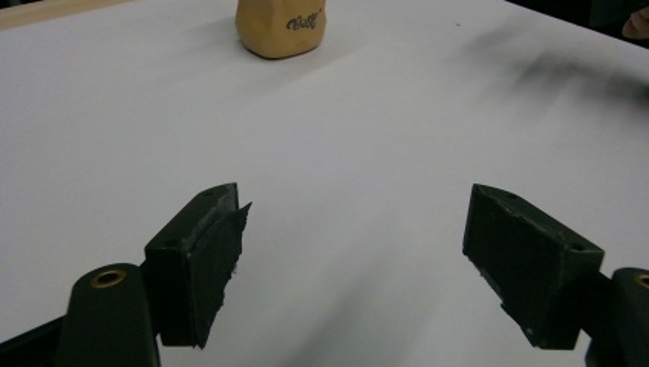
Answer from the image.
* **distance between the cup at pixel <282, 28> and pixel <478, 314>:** 258mm.
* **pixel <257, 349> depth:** 151mm.
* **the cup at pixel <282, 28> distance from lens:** 283mm.
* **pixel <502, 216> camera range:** 83mm.
